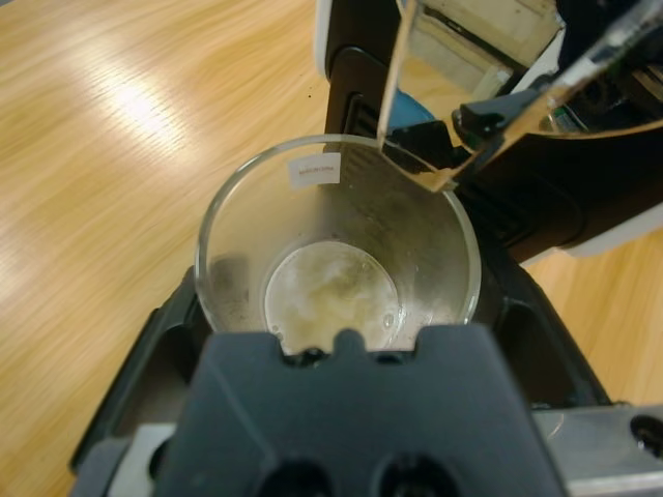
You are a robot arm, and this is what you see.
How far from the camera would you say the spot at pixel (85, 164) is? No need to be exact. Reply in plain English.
About 191 millimetres.
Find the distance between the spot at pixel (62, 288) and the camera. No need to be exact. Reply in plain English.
Close to 164 millimetres.
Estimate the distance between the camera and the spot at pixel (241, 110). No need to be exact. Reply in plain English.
Its depth is about 226 millimetres.
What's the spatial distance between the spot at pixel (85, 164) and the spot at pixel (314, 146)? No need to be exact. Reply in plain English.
approx 180 millimetres
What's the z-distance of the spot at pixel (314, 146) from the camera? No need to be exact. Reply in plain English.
About 98 millimetres from the camera.
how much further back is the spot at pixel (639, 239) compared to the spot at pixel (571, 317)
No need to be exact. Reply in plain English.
Just about 38 millimetres.
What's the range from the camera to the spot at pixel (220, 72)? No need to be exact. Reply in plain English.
Close to 235 millimetres.
